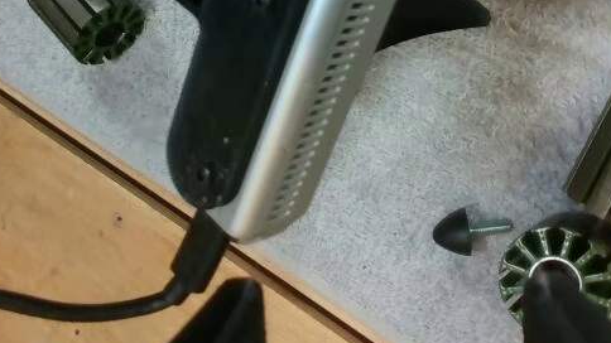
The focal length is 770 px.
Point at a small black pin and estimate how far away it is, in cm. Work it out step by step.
Location: (458, 231)
Opposite edges: (459, 209), (478, 240)
Apparent span = √((478 - 459)² + (240 - 209)²) = 36 px
Real span ≈ 1.5 cm
Distance = focal length × real span / apparent span = 770 × 1.5 / 36 = 32.1 cm
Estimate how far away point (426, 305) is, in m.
0.331
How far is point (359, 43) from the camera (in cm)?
16.9
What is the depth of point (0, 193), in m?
0.439
